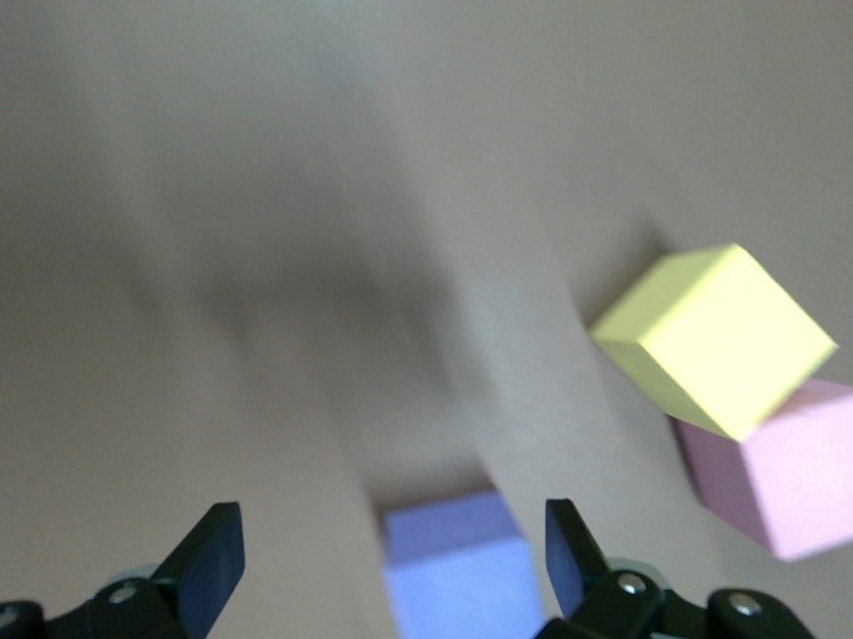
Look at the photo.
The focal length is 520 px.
If the yellow foam cube seen at (717, 345) gets towed away from the middle of the image, which side goes first, right or left? right
Which of the yellow foam cube seen at (717, 345) or the lilac block seen at (780, 485) has the larger y coordinate if y increases downward in the image? the lilac block
Would a line sliding down from the top of the photo reach the yellow foam cube seen at (717, 345) before the lilac block seen at (780, 485)? yes
